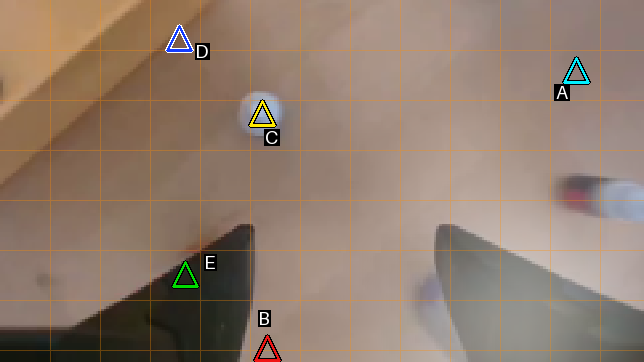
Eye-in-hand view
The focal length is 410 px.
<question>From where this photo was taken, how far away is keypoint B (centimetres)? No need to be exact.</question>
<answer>About 21 centimeters</answer>
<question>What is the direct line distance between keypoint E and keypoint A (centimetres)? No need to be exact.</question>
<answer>About 22 centimeters</answer>
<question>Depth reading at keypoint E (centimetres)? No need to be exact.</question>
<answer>About 7 centimeters</answer>
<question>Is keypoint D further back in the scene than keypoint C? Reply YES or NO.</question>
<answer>YES</answer>
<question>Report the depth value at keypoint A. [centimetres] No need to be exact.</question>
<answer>About 21 centimeters</answer>
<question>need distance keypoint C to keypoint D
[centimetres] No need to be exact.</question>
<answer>About 7 centimeters</answer>
